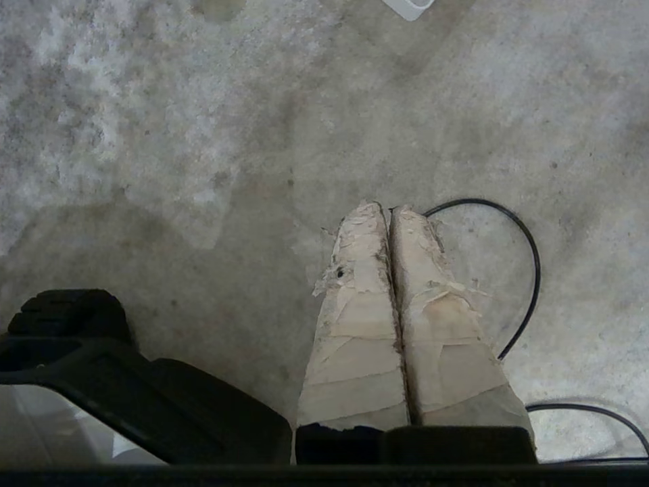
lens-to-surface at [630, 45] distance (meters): 0.449
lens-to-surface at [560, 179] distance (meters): 0.479
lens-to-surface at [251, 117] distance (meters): 0.498
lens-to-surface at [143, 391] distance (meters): 0.350
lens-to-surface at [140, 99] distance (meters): 0.507
